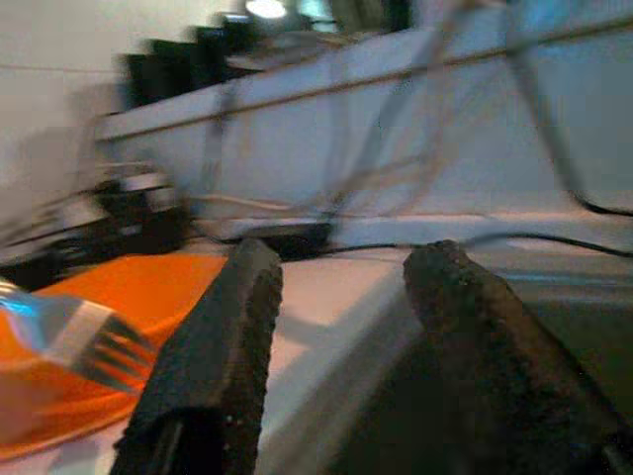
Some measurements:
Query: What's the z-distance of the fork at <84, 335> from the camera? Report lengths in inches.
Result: 7.6in
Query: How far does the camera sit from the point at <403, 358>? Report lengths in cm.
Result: 28.3cm
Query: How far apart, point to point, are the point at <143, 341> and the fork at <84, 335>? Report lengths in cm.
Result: 3.5cm
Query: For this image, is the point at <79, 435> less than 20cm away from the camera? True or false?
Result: false
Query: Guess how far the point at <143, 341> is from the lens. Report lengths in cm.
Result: 22.2cm
